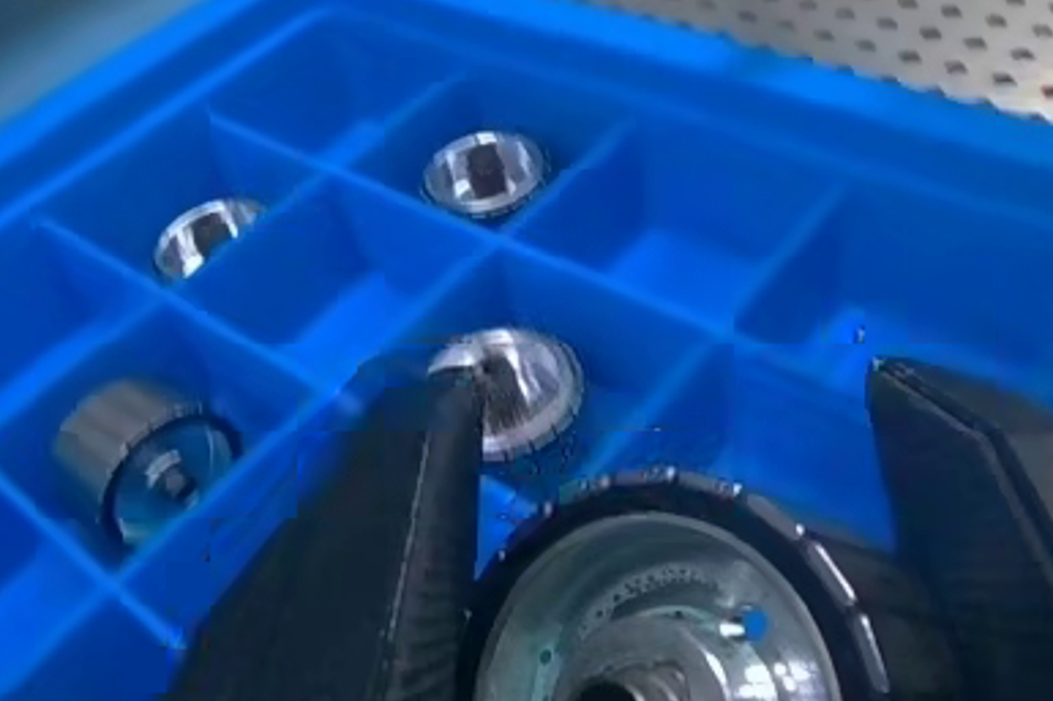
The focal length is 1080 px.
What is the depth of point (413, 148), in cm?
28.9
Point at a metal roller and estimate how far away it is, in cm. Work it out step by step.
Pixel: (143, 448)
Edges: (80, 495), (203, 404)
Size in pixels = √((203 − 80)² + (495 − 404)²) = 153 px
True size ≈ 3.1 cm
Distance = focal length × true size ÷ size in pixels = 1080 × 3.1 ÷ 153 = 21.9 cm
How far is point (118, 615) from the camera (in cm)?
19.5
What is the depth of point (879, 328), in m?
0.239
